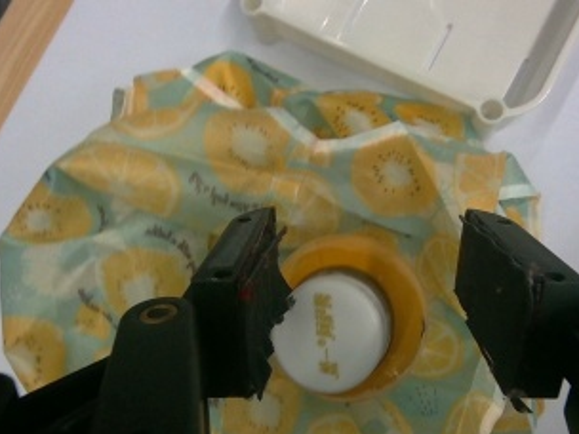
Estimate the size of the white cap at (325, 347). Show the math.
Actual span ≈ 3.4 cm
Opposite edges: (304, 387), (362, 278)
Span in the image = √((362 − 304)² + (387 − 278)²) = 123 px
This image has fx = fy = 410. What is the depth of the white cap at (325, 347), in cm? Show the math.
Depth = focal length × actual span ÷ span in the image = 410 × 3.4 ÷ 123 = 11.3 cm
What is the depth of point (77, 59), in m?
0.312
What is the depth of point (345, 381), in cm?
11.3
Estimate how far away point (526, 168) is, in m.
0.267
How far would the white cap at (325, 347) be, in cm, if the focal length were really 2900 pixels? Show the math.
Depth = focal length × actual span ÷ span in the image = 2900 × 3.4 ÷ 123 = 80.2 cm
